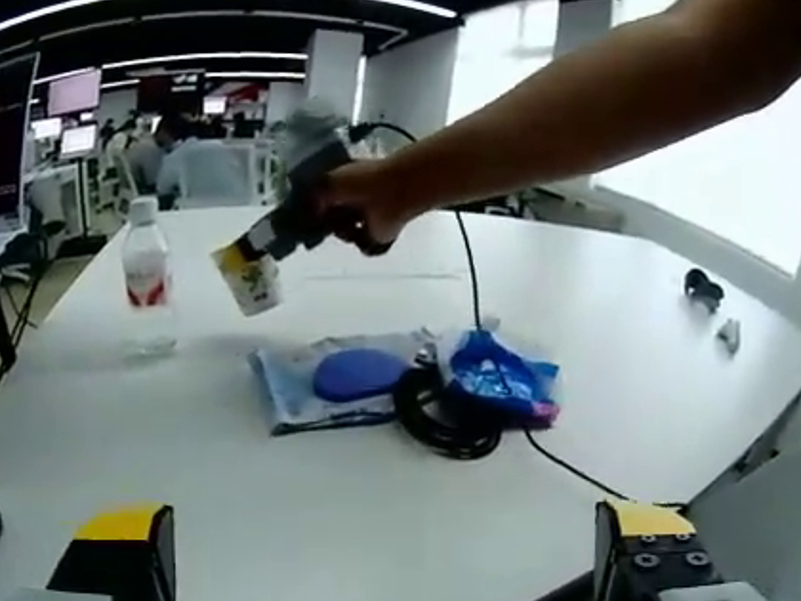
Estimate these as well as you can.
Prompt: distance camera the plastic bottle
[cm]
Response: The depth is 36.7 cm.

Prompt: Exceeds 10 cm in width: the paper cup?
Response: No.

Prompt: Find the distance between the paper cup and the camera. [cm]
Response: Close to 41.3 cm.

